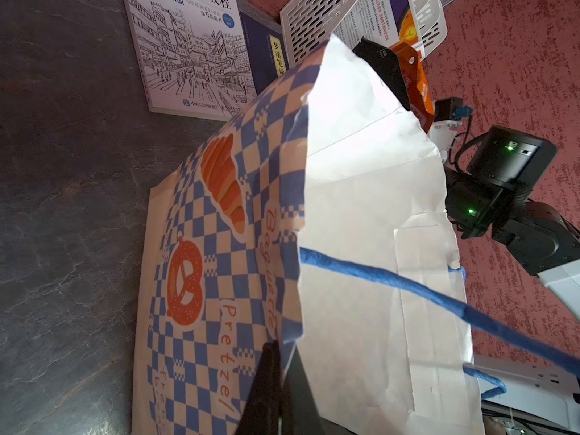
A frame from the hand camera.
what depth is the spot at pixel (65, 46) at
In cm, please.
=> 25.4 cm
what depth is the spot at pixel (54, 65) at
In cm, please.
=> 24.4 cm
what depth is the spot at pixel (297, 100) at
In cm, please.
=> 9.5 cm
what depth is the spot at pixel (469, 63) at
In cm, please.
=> 64.2 cm
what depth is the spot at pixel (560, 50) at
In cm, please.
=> 54.7 cm
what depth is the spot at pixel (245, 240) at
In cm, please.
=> 12.3 cm
